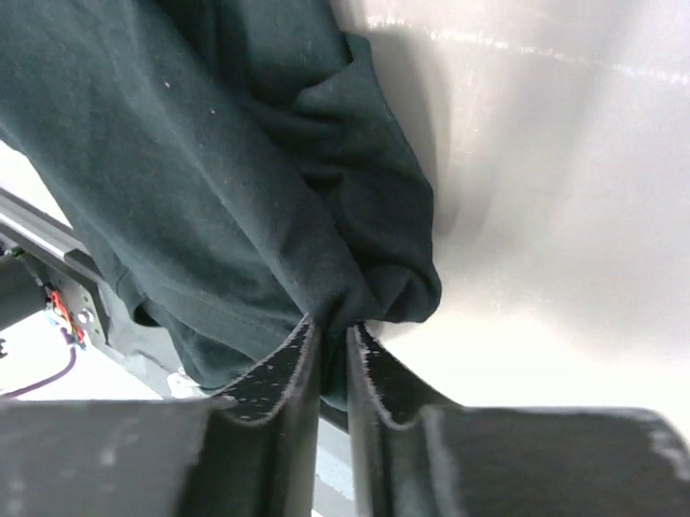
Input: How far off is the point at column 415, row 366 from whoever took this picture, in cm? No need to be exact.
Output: The distance from the camera to the point at column 415, row 366 is 20 centimetres.
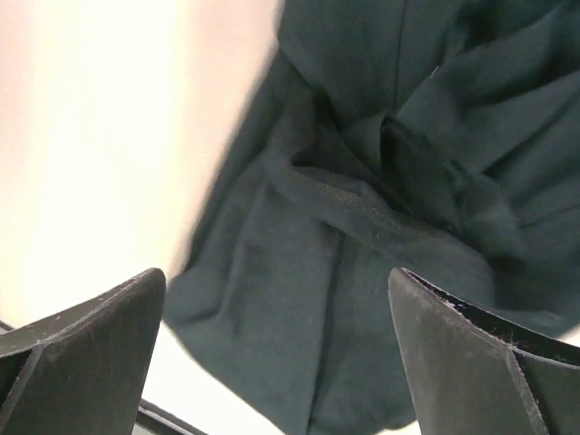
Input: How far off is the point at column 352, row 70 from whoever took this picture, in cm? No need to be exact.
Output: The distance from the camera to the point at column 352, row 70 is 20 centimetres.
